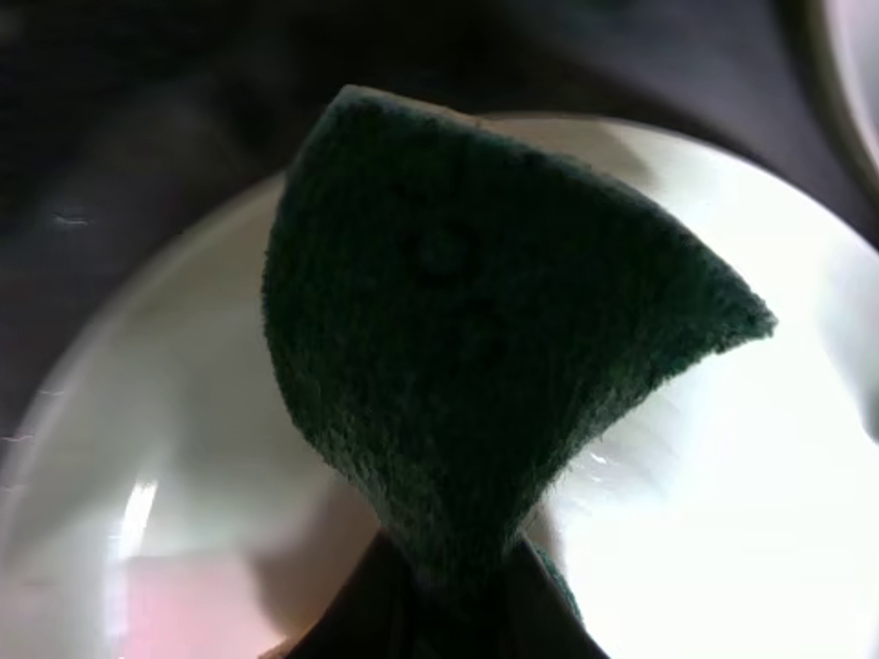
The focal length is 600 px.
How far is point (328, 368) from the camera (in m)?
0.077
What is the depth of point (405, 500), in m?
0.075
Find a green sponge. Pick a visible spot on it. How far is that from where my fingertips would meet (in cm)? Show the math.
Where the fingertips would meet: pixel (442, 540), depth ≈ 9.5 cm
Green sponge: pixel (482, 330), depth ≈ 7.3 cm
Forward = object depth - fingertip depth = 7.3 - 9.5 = -2.2 cm
Right of the fingertips ≈ 0.5 cm
Down from the fingertips ≈ -3.4 cm
Straight-line distance = √(forward² + right² + down²) = √((-2.2)² + 0.5² + (-3.4)²) = 4.1 cm
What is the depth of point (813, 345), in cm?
12.7
